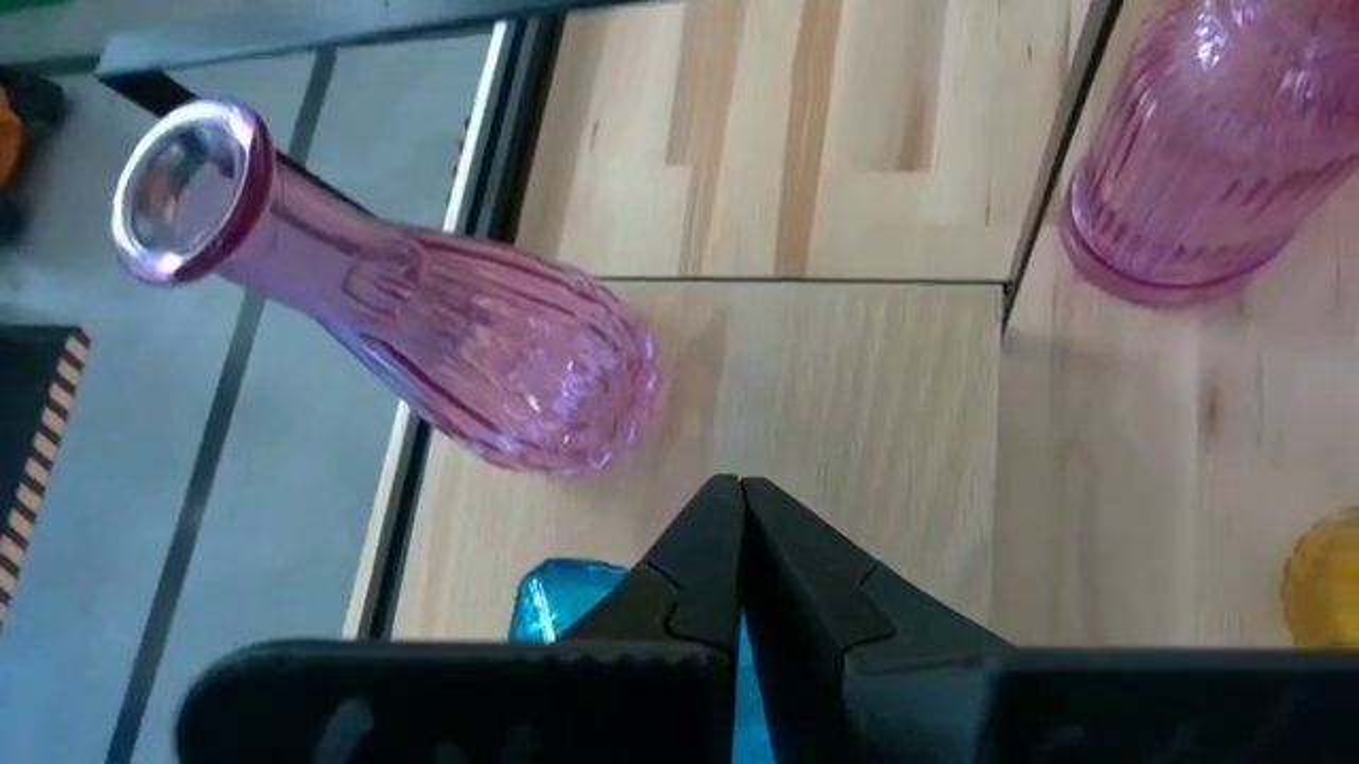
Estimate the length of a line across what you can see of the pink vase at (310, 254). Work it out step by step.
Actual size ≈ 14.8 cm
Endpoints: (127, 163), (644, 421)
Size in the image = √((644 − 127)² + (421 − 163)²) = 578 px
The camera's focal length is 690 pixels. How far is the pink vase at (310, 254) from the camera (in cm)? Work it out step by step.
Distance from the camera = focal length × actual size ÷ size in the image = 690 × 14.8 ÷ 578 = 17.7 cm
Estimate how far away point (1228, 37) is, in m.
0.151
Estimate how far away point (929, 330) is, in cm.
21.1
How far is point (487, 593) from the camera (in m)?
0.238
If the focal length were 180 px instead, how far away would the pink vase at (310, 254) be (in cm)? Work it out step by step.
Distance from the camera = focal length × actual size ÷ size in the image = 180 × 14.8 ÷ 578 = 4.6 cm
